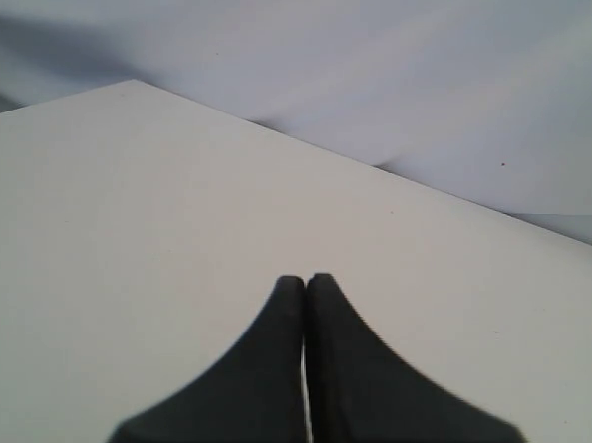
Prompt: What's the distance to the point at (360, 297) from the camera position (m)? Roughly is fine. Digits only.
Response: 0.45

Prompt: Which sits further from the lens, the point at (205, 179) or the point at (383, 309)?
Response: point at (205, 179)

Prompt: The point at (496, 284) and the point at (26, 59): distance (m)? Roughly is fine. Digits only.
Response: 0.80

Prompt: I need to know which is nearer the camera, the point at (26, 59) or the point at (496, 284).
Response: point at (496, 284)

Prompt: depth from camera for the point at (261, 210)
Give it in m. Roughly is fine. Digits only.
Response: 0.53

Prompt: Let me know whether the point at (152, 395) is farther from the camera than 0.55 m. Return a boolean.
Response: false

